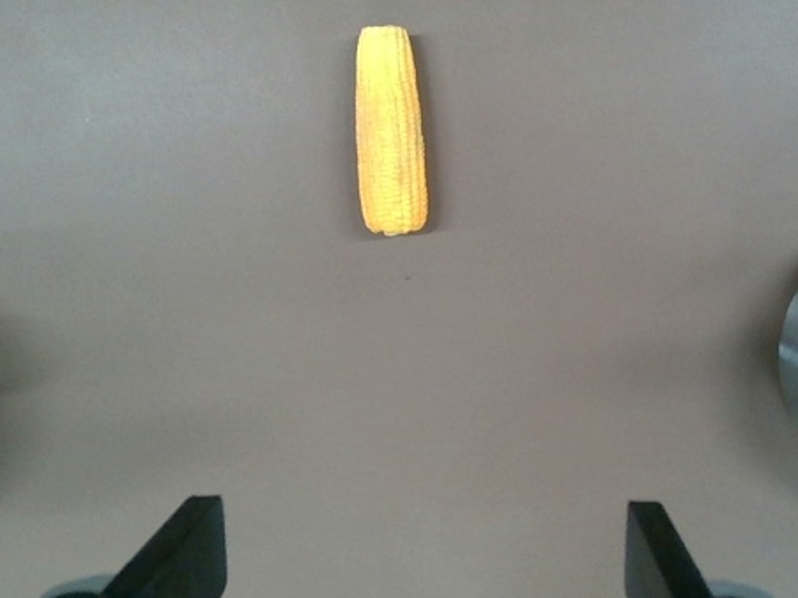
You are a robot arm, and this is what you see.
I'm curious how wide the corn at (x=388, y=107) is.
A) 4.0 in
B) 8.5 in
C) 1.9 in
C) 1.9 in
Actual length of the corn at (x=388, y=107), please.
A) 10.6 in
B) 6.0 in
B) 6.0 in
